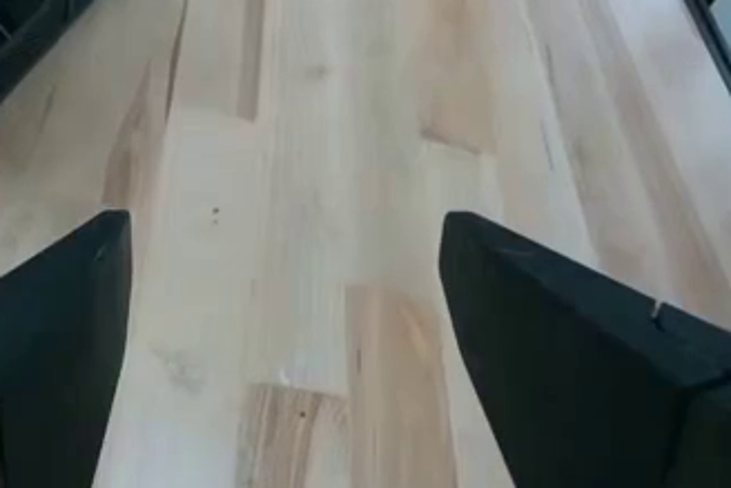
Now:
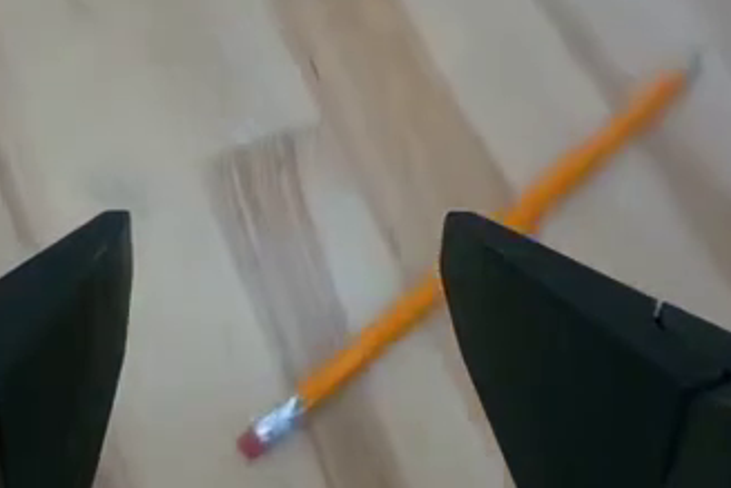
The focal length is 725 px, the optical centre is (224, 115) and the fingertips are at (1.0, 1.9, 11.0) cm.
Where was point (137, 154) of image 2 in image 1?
[205, 347]
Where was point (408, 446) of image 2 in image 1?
out of view
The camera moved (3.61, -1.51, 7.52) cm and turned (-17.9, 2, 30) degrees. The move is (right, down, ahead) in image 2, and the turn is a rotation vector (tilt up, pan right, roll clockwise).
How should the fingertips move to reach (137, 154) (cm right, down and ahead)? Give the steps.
Same point in image 1: (205, 347)
Lens distortion: small
With the camera's turn undone = (205, 347) rotated by (17.9, -2, -30) degrees = (238, 109)
Disparity in x = 238 - 137 = 101 px
Pixels from centre = 238 - 224 = 14 px
Depth = (focal length × move right - pixels from centre × move ahead) / disparity = (725 × 3.61 - 14 × 7.52) / 101 = (2617.25 - 105.28) / 101 = 2511.97 / 101 = 24.9 cm
Right of the camera = (x - centre x) × depth / focal length = (137 - 224) × 24.9 / 725 = -3.0 cm
Down from the camera = (y - centre y) × depth / focal length = (154 - 115) × 24.9 / 725 = 1.3 cm
From the fingertips = (right, down, depth) - fingertips = (-3.0, 1.3, 24.9) - (1.0, 1.9, 11.0) = (-4.0, -0.6, 13.9) cm
Between the fingers? no
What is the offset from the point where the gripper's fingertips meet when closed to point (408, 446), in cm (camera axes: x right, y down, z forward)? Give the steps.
Same point in image 1: out of view, so can't triangulate
Depth by eye ≈ 20.3 cm
Right of the camera = (x - centre x) × depth / focal length = (408 - 224) × 20.3 / 725 = 5.2 cm
Down from the camera = (y - centre y) × depth / focal length = (446 - 115) × 20.3 / 725 = 9.3 cm
From the fingertips = (right, down, depth) - fingertips = (5.2, 9.3, 20.3) - (1.0, 1.9, 11.0) = (4.2, 7.4, 9.3) cm
Between the fingers? no
